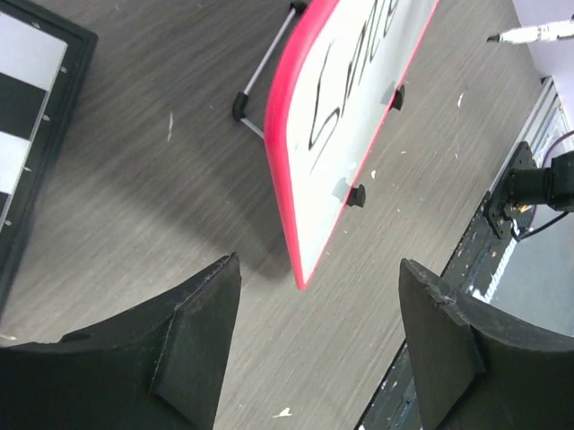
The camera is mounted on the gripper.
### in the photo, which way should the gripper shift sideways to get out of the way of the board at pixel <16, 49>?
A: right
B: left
A

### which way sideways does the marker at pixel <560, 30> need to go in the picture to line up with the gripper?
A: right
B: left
B

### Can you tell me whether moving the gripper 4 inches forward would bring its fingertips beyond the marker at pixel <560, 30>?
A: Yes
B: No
B

